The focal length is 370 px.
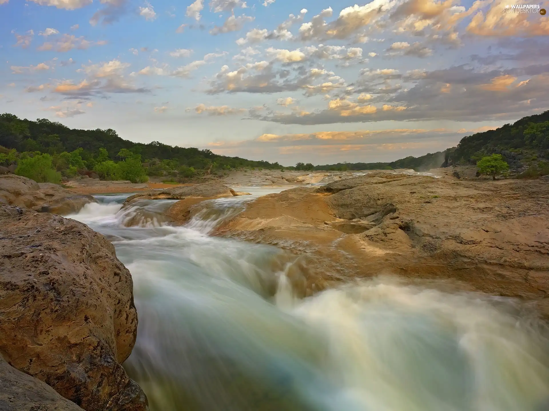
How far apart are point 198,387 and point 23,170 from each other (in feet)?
126

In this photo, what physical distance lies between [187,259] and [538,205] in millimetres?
6617

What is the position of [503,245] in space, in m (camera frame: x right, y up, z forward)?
(3.62, -0.63, 5.80)

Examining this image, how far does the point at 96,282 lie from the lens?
10.4 feet

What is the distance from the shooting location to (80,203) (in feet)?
59.5

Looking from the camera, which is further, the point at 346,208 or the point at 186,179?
the point at 186,179

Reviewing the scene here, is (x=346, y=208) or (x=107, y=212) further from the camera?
(x=107, y=212)

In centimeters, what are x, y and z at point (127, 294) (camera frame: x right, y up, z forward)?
(-153, -93, 382)

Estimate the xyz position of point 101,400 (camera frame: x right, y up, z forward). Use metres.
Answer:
(-1.21, -1.37, 2.56)

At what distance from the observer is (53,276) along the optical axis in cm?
273

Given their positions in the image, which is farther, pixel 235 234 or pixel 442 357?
pixel 235 234

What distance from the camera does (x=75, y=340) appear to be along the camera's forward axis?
102 inches

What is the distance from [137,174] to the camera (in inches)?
1859

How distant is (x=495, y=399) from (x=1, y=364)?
4573mm

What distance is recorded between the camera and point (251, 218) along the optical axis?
9867 mm

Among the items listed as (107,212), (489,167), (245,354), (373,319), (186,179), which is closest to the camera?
(245,354)

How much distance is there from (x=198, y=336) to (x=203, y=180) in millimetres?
58862

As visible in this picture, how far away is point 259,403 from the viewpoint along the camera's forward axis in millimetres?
3564

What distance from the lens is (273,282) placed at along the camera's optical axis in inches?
258

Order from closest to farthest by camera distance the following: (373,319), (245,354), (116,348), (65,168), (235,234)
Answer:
(116,348)
(245,354)
(373,319)
(235,234)
(65,168)

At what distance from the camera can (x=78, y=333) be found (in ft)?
8.57

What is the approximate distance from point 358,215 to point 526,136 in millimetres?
58452

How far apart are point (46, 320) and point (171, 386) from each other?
1608mm
